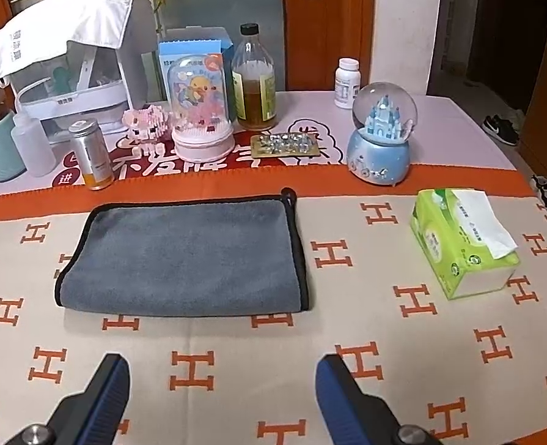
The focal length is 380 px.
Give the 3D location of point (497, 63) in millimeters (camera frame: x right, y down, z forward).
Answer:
(1986, -1415, 2627)

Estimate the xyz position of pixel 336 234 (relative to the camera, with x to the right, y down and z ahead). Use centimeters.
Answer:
(8.5, 1.5, 49.9)

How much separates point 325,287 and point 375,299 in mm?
62

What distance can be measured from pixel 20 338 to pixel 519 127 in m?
3.05

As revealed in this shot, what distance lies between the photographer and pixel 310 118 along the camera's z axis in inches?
28.75

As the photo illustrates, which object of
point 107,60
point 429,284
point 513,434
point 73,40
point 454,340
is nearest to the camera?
point 513,434

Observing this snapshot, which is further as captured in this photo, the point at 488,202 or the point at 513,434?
the point at 488,202

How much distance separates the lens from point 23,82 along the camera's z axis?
23.07 inches

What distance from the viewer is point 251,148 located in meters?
0.65

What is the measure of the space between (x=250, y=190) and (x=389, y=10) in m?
0.54

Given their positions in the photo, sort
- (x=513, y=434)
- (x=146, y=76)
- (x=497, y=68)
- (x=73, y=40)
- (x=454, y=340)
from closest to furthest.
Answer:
(x=513, y=434)
(x=454, y=340)
(x=73, y=40)
(x=146, y=76)
(x=497, y=68)

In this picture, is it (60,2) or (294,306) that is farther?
(60,2)

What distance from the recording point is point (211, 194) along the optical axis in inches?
21.85

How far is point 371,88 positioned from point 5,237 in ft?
2.04

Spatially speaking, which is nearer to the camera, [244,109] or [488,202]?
[488,202]

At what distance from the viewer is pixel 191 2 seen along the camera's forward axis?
2.289 feet

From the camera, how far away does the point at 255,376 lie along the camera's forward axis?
1.163ft

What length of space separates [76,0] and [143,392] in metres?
0.65

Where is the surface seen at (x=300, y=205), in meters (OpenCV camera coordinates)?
(0.039, -0.025, 0.539)

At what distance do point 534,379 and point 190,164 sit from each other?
0.60 meters

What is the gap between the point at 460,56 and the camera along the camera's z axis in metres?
2.95

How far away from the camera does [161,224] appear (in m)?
0.50

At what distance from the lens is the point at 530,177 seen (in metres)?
1.94
